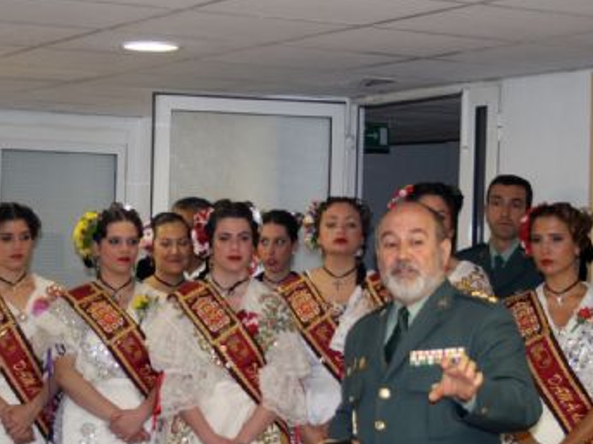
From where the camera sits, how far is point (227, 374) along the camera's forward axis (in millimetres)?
4596

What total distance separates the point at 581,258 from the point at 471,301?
180cm

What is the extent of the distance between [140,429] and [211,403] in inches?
12.0

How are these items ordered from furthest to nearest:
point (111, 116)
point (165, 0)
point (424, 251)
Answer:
point (111, 116) → point (165, 0) → point (424, 251)

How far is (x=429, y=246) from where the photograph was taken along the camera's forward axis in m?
3.12

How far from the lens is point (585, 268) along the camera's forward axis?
4.99 m

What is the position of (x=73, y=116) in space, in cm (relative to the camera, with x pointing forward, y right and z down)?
(901, -136, -64)

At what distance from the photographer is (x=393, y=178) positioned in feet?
36.7

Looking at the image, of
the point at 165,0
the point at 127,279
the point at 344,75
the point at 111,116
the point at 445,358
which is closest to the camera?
the point at 445,358

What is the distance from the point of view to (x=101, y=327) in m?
4.81

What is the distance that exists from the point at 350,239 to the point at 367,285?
11.6 inches

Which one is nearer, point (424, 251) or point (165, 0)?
point (424, 251)

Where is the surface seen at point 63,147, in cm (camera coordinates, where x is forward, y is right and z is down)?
(910, -143, -46)

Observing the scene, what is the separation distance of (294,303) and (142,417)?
0.61m

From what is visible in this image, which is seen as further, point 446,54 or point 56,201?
point 56,201

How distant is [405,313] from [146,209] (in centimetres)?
632

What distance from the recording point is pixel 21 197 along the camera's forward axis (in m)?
9.11

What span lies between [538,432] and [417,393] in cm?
149

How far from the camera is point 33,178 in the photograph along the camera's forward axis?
29.9ft

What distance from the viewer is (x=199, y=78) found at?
6243 millimetres

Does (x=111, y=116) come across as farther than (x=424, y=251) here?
Yes

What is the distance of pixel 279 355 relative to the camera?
4.60 m

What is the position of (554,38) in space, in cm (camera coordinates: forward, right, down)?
(478, 84, -60)
